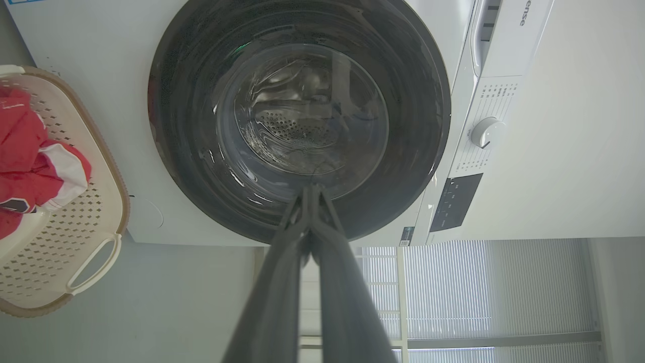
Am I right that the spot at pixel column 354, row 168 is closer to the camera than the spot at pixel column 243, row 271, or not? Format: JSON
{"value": true}
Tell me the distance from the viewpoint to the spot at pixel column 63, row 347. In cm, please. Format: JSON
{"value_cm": 45.7}
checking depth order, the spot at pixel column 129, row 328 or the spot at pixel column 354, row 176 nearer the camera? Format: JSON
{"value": "spot at pixel column 354, row 176"}
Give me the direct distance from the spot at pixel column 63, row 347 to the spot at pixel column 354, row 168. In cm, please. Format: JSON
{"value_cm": 68.4}
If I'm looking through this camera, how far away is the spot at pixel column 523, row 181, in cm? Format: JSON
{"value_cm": 53.9}
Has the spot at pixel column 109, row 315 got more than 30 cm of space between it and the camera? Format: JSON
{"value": true}
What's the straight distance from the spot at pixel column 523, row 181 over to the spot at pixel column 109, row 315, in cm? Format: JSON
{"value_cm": 102.2}
